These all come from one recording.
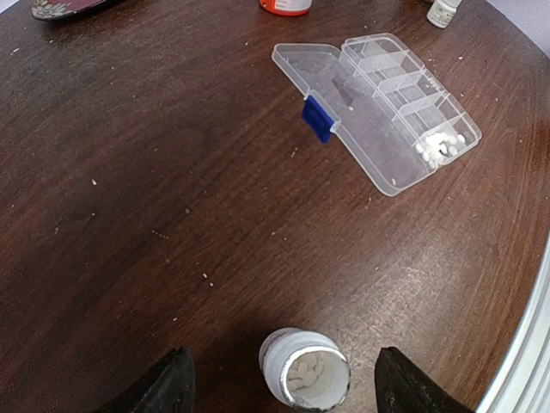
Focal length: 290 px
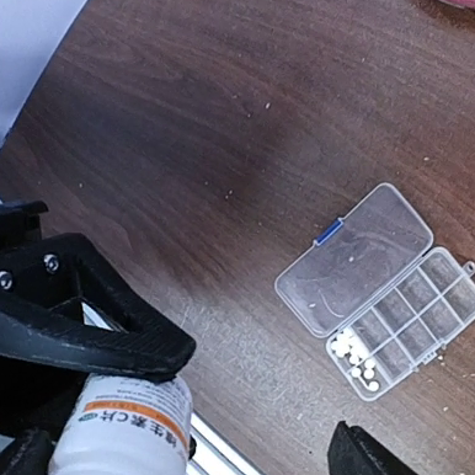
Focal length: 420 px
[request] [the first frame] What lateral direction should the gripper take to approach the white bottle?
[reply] right
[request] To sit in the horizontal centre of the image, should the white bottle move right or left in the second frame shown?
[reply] right
